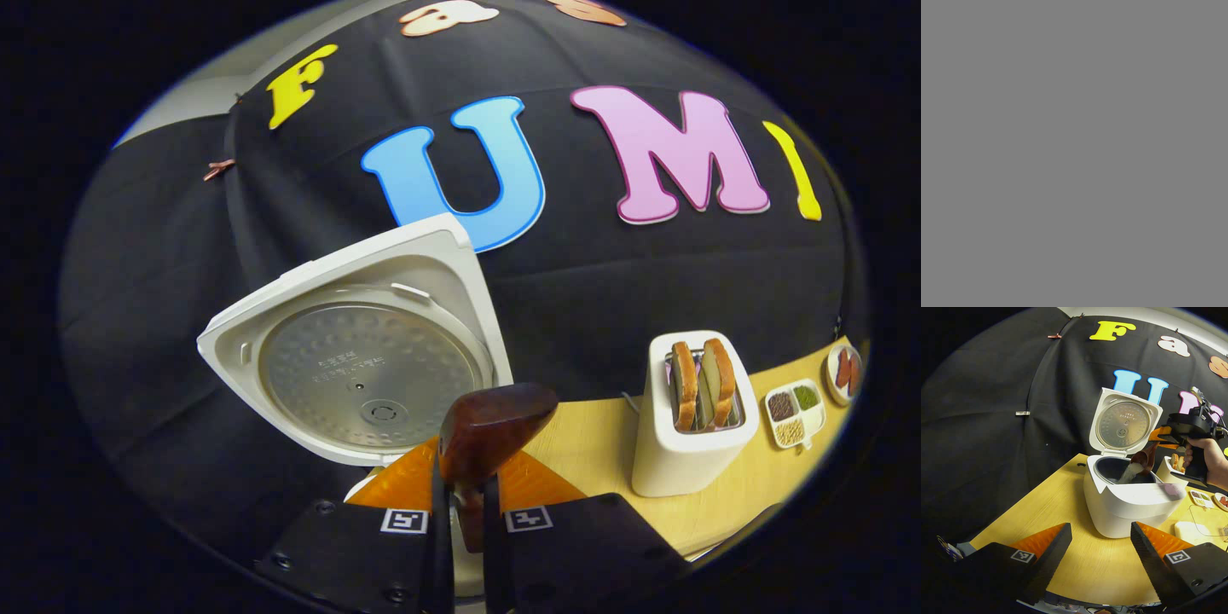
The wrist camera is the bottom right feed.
Question: From where this photo was taken, how far away is point (1066, 466)?
Answer: 0.667 m.

Question: Determine whether the white rice cooker at (1124, 503) is positioned farther from the camera than point (1087, 448). Yes or no?
Answer: No.

Question: Range to point (1146, 368)?
Answer: 0.520 m.

Question: How far apart, point to point, are point (1066, 466) and the white rice cooker at (1124, 503)?
Answer: 0.468 m.

Question: Next: depth of point (1017, 518) minus depth of point (1158, 521).
Answer: 0.068 m.

Question: What's the range from the camera to point (1068, 368)?
Answer: 0.652 m.

Question: does point (1085, 387) sit further than 2 m away from the lens
Yes or no?
Answer: No.

